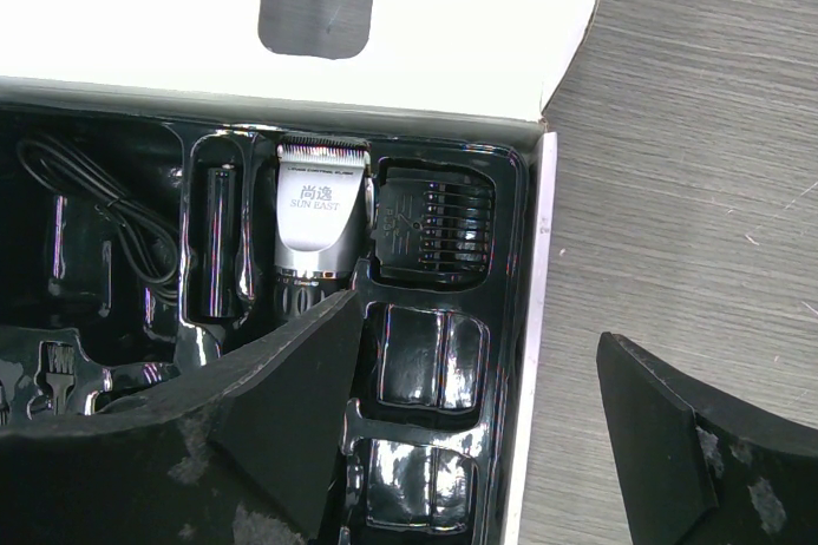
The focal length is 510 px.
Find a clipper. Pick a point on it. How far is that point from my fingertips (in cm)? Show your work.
Where the fingertips would meet: pixel (472, 342), depth ≈ 14.9 cm
Clipper: pixel (325, 194), depth ≈ 22.0 cm
Ahead = object depth - fingertip depth = 22.0 - 14.9 = 7.1 cm
Right of the fingertips ≈ -6.5 cm
Down from the fingertips ≈ -5.6 cm
Straight-line distance = sqrt(ahead^2 + right^2 + down^2) = sqrt(7.1^2 + (-6.5)^2 + (-5.6)^2) = 11.1 cm
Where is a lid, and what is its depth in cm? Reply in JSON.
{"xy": [457, 58], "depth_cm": 19.4}
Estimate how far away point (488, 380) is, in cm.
21.0
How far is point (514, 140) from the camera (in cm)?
20.1
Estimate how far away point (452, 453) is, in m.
0.216
